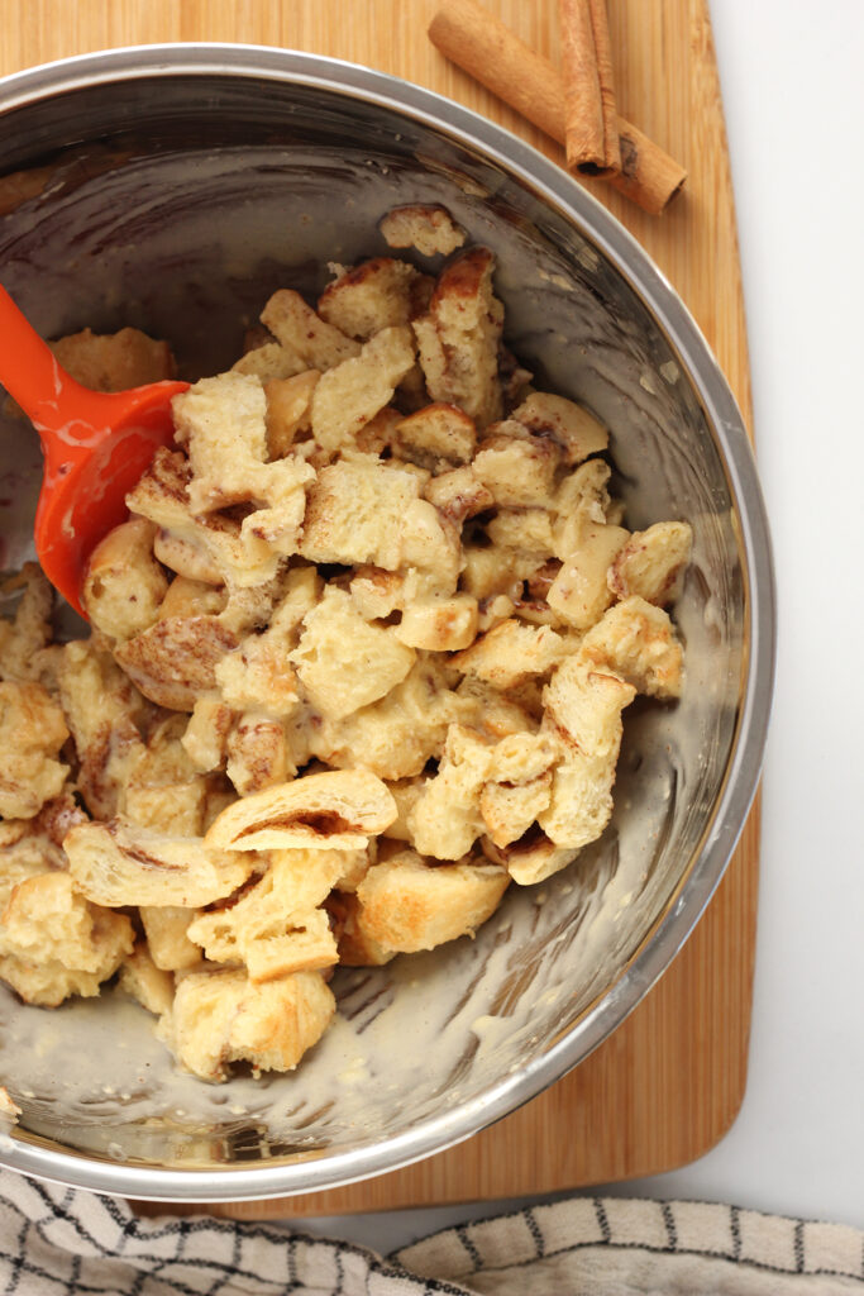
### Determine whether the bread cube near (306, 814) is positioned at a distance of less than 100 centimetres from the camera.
yes

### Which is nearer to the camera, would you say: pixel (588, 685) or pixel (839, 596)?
That would be pixel (588, 685).

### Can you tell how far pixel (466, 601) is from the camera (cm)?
Approximately 43.8 centimetres.

